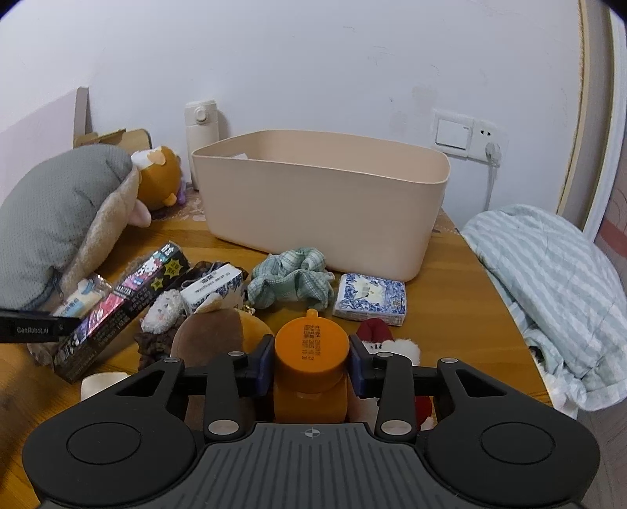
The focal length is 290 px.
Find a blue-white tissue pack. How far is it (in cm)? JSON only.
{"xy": [370, 300], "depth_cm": 26.2}
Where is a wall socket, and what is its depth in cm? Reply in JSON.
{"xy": [470, 133], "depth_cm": 49.0}
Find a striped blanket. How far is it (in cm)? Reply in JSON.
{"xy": [549, 290], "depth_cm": 30.7}
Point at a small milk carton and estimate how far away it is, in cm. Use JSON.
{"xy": [215, 288], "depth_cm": 19.8}
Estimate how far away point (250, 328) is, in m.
0.175
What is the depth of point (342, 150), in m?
0.427
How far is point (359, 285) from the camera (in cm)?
28.0
